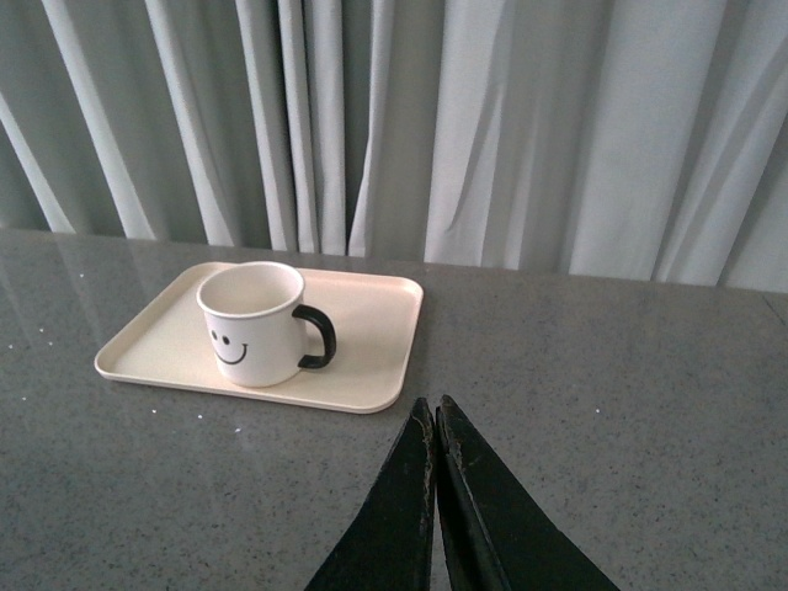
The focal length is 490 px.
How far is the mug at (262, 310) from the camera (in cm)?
48.6
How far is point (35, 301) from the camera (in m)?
0.588
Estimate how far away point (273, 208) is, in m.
0.662
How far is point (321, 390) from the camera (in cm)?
45.0
